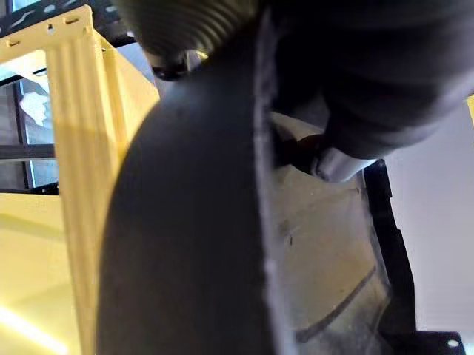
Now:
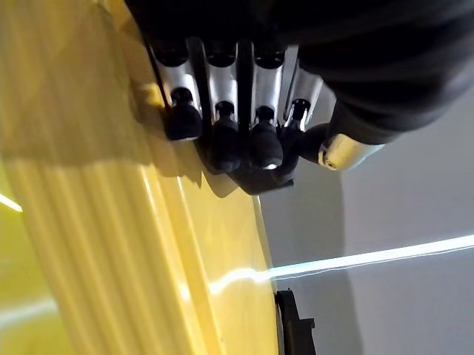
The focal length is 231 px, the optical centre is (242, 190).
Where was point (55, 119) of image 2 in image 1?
out of view
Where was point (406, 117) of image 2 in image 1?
on the gripper
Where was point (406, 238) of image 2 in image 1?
out of view
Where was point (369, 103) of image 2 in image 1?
on the gripper
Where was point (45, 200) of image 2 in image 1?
out of view
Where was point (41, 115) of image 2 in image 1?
out of view
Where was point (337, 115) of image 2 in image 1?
on the gripper
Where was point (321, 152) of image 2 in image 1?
on the gripper
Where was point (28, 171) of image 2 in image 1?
out of view
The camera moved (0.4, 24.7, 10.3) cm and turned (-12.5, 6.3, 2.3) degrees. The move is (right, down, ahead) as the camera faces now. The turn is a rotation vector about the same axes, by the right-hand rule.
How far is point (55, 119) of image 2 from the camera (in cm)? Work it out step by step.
Same point in image 1: out of view, so can't triangulate
Estimated depth ≈ 7.1 cm
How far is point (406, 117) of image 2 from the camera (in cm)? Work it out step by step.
Same point in image 1: it moves with the camera, so can't triangulate
Estimated depth ≈ 6.2 cm
